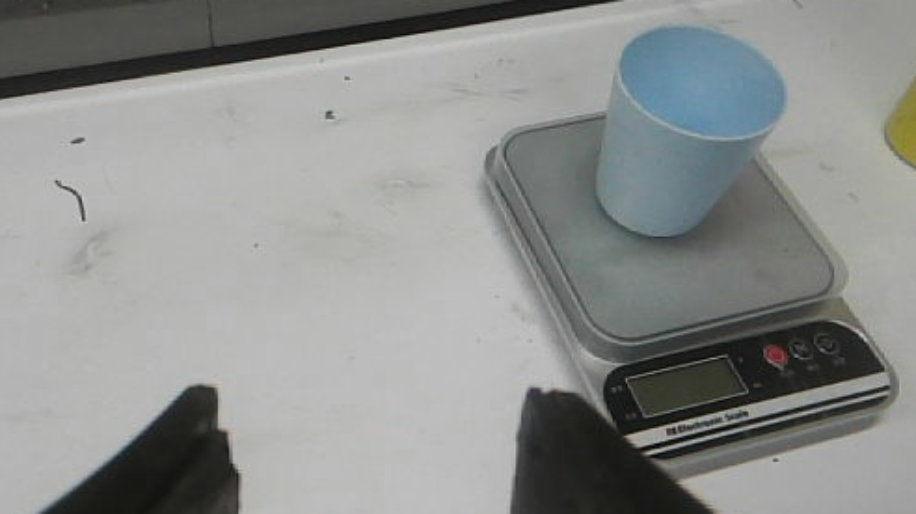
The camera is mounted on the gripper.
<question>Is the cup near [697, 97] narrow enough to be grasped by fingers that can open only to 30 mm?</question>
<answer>No.</answer>
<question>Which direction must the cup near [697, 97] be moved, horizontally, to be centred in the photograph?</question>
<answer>Left.</answer>
